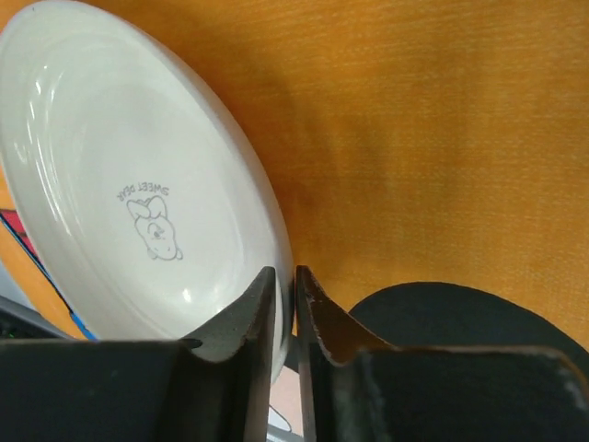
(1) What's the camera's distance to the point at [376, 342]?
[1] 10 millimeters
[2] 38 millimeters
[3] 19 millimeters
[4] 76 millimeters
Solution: 4
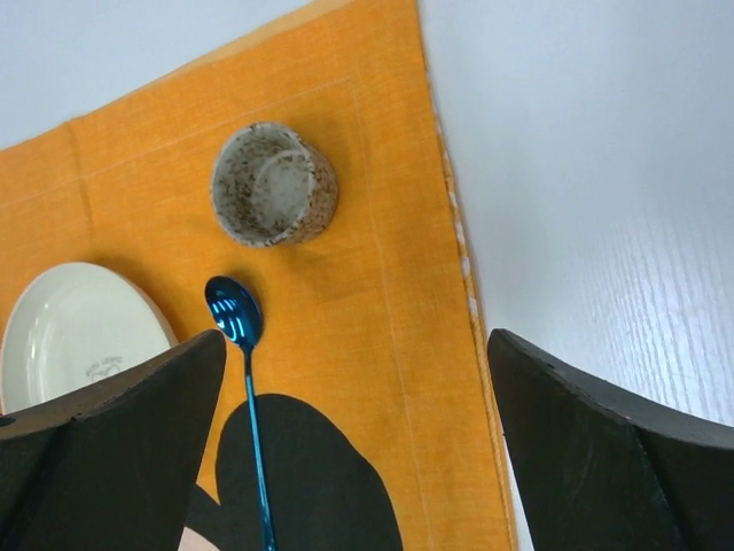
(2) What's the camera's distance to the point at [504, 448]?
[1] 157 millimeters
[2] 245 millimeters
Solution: 2
